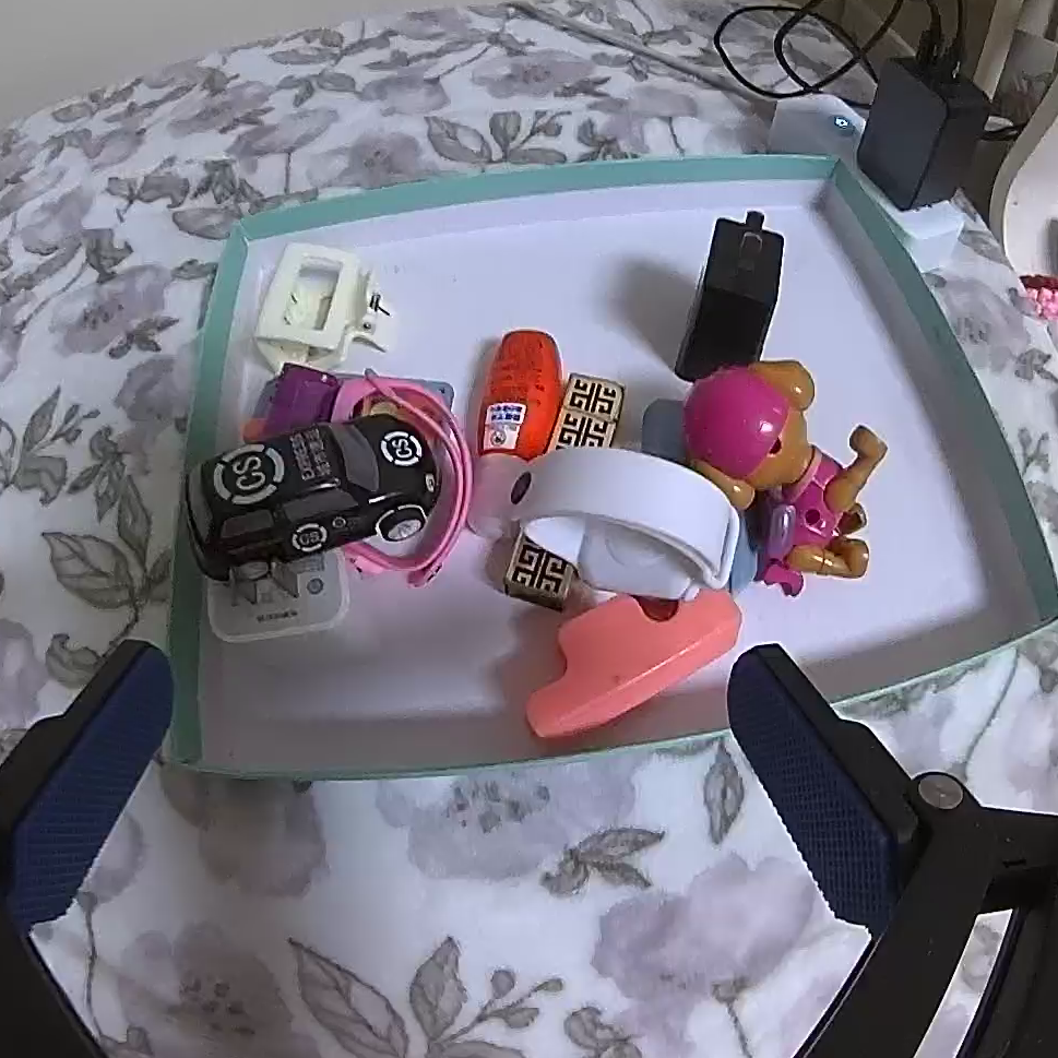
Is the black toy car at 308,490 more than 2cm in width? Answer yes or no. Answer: yes
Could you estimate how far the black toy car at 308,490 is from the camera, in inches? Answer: around 6.7in
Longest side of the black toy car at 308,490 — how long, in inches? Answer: around 2.8in
